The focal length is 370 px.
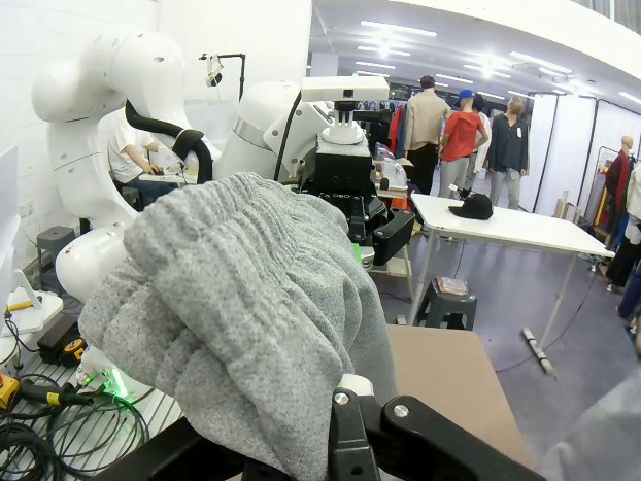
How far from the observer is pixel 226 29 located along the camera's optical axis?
351.8 centimetres

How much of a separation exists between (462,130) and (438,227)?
233.7 centimetres

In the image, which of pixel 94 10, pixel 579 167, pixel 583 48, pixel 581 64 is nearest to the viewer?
pixel 94 10

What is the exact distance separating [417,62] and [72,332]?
20.516 ft

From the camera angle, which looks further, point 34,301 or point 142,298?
point 34,301

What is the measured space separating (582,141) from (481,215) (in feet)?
12.438

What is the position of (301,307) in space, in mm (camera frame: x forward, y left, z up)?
(97, 5, -18)

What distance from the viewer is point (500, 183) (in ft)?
13.138

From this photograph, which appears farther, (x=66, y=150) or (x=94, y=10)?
(x=94, y=10)

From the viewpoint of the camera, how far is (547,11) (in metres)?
2.872

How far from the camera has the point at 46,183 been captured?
8.128 feet

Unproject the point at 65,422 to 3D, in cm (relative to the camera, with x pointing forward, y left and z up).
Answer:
(59.7, 54.6, -38.6)

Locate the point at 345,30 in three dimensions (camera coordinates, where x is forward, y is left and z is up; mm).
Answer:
(5291, -402, 3338)

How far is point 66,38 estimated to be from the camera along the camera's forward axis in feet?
7.473

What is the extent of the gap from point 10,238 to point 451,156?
3.715 meters

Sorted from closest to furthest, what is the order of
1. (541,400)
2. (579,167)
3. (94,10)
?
(541,400) < (94,10) < (579,167)

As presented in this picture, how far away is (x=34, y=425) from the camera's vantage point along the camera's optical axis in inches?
22.12

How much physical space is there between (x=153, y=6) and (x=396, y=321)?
4042 millimetres

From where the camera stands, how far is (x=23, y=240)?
227.4 centimetres

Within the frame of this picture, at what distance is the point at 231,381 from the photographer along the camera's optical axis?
3.07 inches

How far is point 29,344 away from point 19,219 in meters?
0.416

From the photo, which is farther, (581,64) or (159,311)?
(581,64)

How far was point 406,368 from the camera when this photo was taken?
730 millimetres
